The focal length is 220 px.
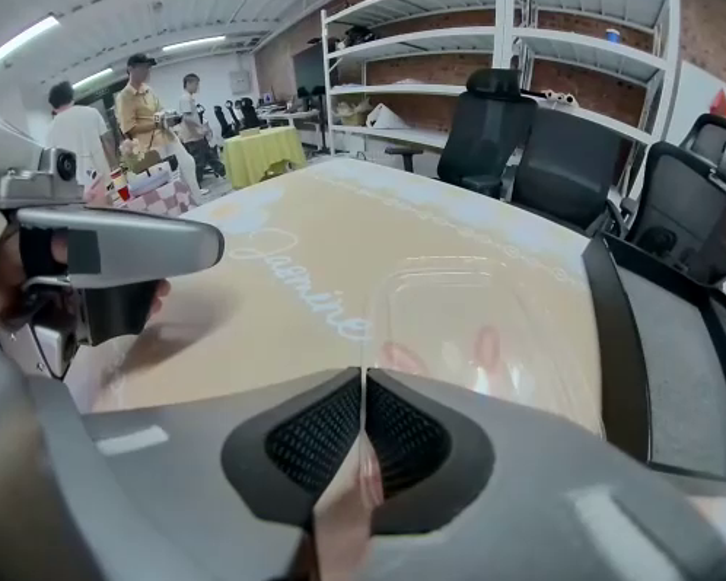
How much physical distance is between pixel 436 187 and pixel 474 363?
26.6cm

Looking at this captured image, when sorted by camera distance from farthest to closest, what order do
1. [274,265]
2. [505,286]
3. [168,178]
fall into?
1. [168,178]
2. [274,265]
3. [505,286]

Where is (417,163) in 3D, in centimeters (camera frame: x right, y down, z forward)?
(59.2, -135.6, 208.1)

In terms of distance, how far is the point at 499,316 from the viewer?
0.14 meters

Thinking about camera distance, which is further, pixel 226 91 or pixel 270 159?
pixel 226 91

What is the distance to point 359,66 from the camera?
1906mm

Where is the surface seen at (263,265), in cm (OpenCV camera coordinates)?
(-8.9, -2.1, 18.5)

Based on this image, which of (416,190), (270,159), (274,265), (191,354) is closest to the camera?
(191,354)

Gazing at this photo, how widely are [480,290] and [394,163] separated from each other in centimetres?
195.4

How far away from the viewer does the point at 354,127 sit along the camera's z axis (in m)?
1.95

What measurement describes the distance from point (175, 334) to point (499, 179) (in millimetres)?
1024

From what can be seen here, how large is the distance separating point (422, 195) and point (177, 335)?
304 mm

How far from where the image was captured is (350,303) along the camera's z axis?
0.508 ft

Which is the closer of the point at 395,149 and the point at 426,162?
the point at 395,149

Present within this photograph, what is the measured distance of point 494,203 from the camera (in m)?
0.26

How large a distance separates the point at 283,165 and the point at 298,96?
2.42 m

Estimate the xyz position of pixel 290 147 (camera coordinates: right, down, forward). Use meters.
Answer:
(-0.582, -1.118, 1.474)

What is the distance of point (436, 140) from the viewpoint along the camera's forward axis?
4.987 feet

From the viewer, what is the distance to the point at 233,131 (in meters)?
3.92

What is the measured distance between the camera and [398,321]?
143mm

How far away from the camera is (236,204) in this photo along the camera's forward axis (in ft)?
0.90

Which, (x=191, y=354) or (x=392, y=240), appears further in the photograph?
(x=392, y=240)

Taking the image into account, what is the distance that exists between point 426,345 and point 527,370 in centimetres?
6.4
